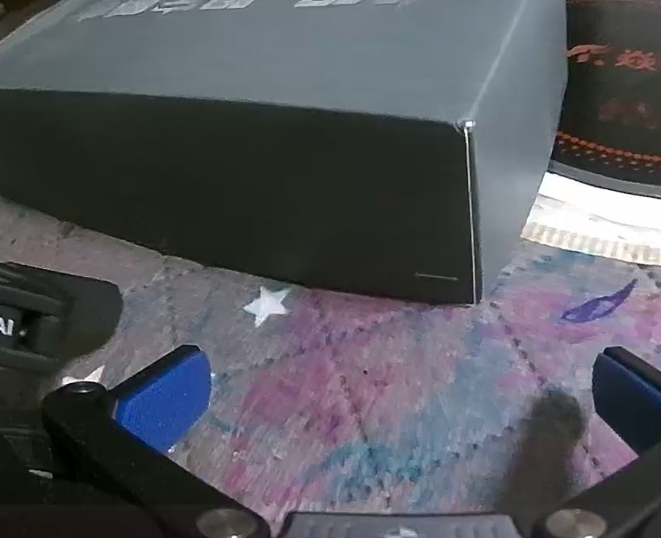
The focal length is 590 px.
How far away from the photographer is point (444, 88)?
15.5 centimetres

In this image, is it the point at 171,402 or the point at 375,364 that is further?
the point at 375,364

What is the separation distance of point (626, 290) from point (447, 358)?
0.216ft

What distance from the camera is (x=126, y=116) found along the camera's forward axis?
0.649 ft

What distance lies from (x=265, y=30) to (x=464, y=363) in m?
0.138

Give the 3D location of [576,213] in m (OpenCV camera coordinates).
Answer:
(0.094, -0.020, 0.213)

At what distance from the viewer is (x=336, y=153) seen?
0.548ft

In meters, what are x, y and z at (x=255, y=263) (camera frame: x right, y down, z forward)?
(-0.028, -0.002, 0.218)

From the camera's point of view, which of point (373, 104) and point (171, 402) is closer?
point (171, 402)

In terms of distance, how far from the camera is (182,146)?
19.4cm

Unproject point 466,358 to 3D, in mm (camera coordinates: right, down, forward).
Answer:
(41, 28, 180)

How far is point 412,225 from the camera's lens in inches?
6.85

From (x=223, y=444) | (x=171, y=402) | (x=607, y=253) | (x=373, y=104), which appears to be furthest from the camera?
(x=607, y=253)

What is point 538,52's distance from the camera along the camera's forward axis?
205 millimetres

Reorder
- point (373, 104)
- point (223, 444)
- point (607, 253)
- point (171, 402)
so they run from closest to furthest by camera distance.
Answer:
point (171, 402) → point (373, 104) → point (223, 444) → point (607, 253)

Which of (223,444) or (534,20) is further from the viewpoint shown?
(534,20)

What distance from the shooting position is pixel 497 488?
0.150 m

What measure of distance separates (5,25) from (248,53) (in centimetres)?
364.6

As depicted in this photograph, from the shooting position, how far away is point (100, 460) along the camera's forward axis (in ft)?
0.240

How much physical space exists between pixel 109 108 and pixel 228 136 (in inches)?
2.12

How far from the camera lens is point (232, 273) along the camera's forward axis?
22.5 cm

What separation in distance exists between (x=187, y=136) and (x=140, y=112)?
2.1cm

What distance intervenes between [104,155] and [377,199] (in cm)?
11.5
